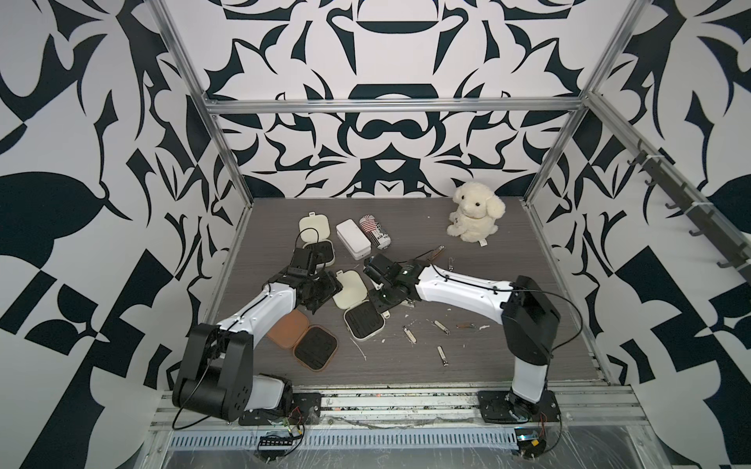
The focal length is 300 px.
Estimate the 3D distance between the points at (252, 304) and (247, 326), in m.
0.08
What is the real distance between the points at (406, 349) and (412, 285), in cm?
34.7
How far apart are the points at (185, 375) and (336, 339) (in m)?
0.46
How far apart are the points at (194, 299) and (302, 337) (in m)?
0.38
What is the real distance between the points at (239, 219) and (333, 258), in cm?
48.4
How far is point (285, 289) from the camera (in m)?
0.61
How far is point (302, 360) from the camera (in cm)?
81.5
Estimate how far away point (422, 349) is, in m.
0.85
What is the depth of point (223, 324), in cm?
47.3
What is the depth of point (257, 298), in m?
0.56
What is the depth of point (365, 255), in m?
1.05
